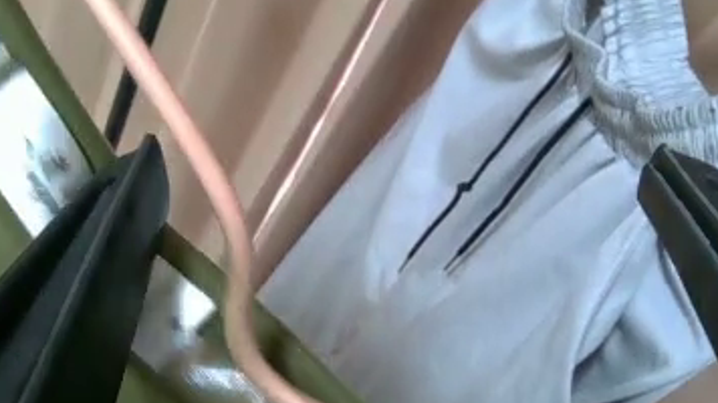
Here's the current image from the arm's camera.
Given the spot at (624, 335) and the spot at (200, 75), return the one farther from the camera. Tell me briefly.

The spot at (200, 75), by depth.

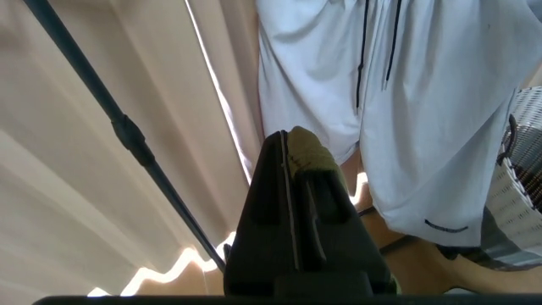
Given the spot at (241, 181) and the spot at (353, 239), return the one farther from the camera. Tell me briefly.

The spot at (241, 181), by depth.

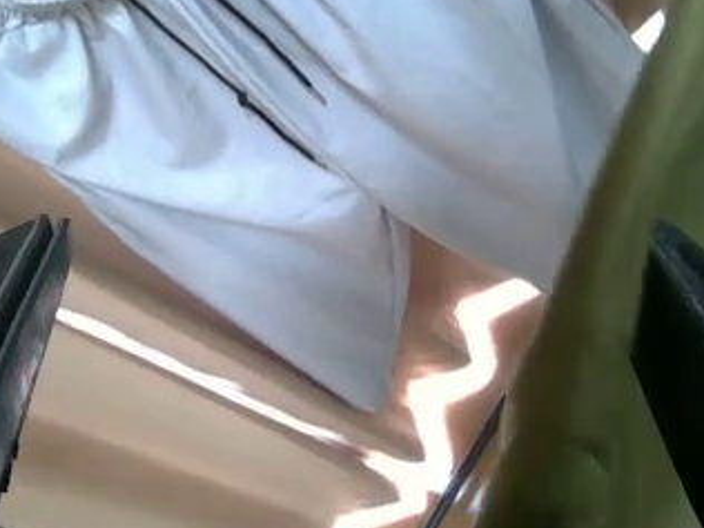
Given the spot at (388, 1) and the spot at (23, 206), return the one farther from the camera. Tell me briefly.

The spot at (23, 206), by depth.

